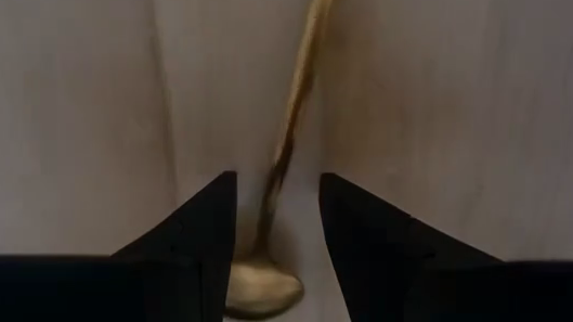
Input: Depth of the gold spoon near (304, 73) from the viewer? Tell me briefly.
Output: Approximately 105 mm.
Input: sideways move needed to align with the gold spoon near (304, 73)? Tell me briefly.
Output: It's 6 mm right.
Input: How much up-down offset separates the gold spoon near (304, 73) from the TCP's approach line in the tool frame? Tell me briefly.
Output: That's 35 mm up, gripper frame.
